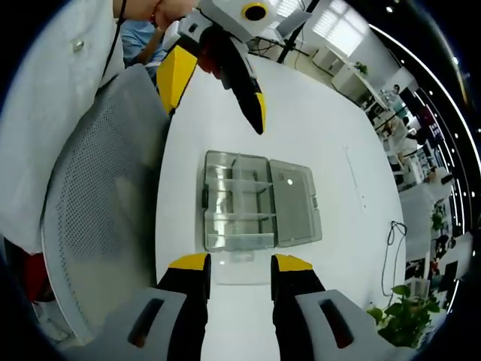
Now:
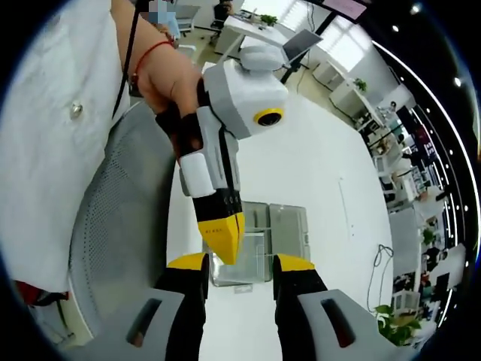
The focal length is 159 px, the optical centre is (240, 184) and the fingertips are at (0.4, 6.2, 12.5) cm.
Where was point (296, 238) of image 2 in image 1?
[303, 200]
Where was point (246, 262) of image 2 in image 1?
[247, 223]
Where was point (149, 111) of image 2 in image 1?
[141, 73]
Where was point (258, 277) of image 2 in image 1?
[260, 243]
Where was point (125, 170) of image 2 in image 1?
[116, 127]
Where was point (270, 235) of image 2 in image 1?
[272, 191]
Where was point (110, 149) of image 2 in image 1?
[99, 103]
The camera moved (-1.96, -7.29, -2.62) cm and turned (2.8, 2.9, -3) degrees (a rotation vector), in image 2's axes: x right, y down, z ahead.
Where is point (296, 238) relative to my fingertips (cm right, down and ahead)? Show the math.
Match in image 1: (303, 200)
Lens distortion: too large to triangulate
Depth ≈ 34.3 cm
Right of the camera ≈ 13.0 cm
Down from the camera ≈ 12.8 cm
From the fingertips = (right, down, depth) − fingertips = (13.0, 12.8, 34.3) − (0.4, 6.2, 12.5) = (12.6, 6.6, 21.8) cm
Is that point where the fingertips would close? no
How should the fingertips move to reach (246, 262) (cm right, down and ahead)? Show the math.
Match in image 1: (247, 223)
Lens distortion: too large to triangulate
Depth ≈ 30.1 cm
Right of the camera ≈ 1.2 cm
Down from the camera ≈ 16.2 cm
From the fingertips = (right, down, depth) − fingertips = (1.2, 16.2, 30.1) − (0.4, 6.2, 12.5) = (0.8, 10.0, 17.6) cm
Is that point where the fingertips would close? no
